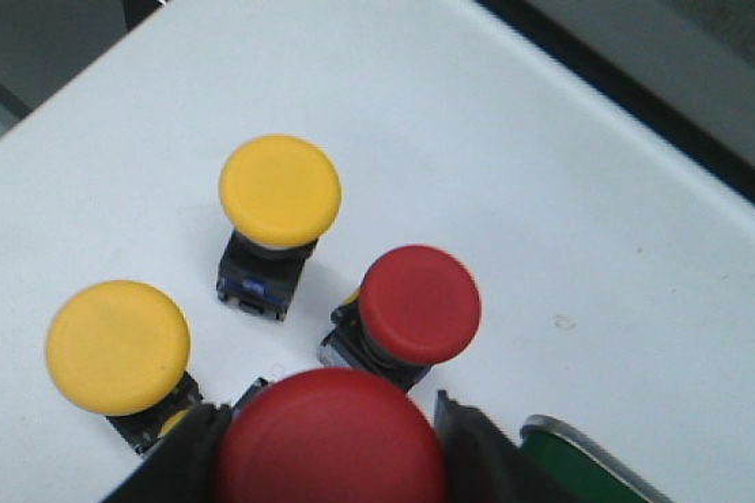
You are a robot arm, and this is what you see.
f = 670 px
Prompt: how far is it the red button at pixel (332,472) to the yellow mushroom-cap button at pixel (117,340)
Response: 102 mm

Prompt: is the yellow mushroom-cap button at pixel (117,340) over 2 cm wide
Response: Yes

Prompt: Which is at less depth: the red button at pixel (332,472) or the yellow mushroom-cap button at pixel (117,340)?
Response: The red button

